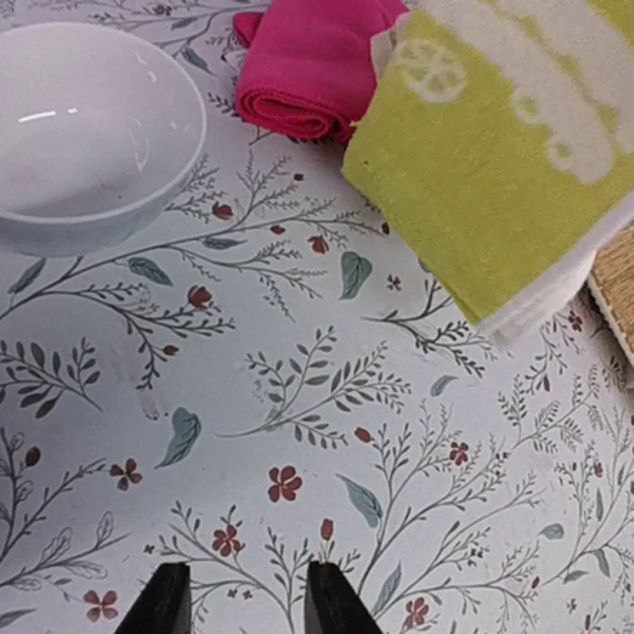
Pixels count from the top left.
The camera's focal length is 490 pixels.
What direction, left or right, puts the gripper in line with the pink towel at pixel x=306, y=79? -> Right.
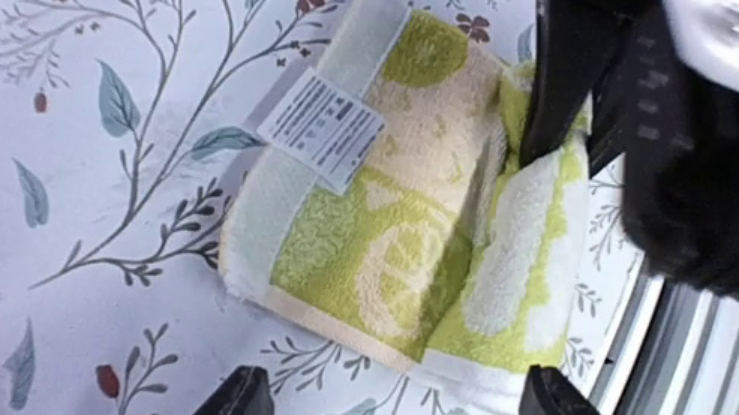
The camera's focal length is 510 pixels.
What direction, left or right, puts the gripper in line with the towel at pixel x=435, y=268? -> Right.
